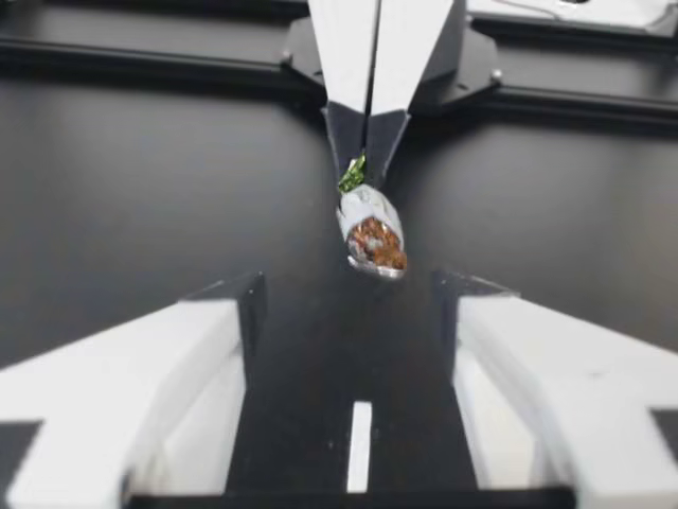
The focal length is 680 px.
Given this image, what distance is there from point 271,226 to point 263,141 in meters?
0.108

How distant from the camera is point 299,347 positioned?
387 millimetres

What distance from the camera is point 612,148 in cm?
56.9

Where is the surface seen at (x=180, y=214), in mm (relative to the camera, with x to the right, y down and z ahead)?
(-125, -25, 470)

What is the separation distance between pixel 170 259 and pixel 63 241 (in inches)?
2.89

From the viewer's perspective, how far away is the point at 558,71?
671 millimetres

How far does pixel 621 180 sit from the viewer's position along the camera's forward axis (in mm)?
534

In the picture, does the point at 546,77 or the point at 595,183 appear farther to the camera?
the point at 546,77

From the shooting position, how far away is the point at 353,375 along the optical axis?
0.373 metres

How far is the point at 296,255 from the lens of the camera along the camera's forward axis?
445 millimetres

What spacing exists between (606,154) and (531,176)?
81 millimetres

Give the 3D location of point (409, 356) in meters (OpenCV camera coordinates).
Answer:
(0.028, 0.060, 0.386)

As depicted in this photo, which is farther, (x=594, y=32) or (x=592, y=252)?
(x=594, y=32)

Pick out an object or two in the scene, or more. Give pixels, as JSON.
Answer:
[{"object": "candy", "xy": [371, 227]}]

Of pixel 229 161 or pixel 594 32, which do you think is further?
pixel 594 32

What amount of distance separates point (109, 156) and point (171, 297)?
0.166 m

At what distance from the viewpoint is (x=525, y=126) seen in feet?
1.928

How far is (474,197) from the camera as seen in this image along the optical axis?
0.505m
